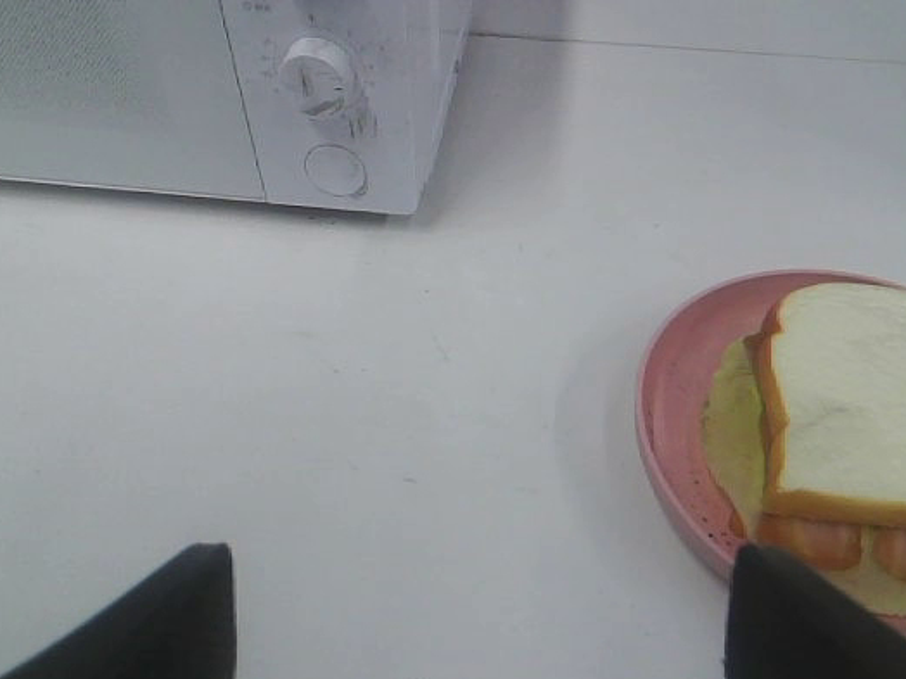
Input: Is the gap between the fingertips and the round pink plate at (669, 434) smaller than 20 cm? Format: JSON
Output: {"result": false}
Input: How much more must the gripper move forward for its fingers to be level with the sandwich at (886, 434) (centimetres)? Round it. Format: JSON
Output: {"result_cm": 24}
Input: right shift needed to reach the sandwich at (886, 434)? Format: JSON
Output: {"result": true}
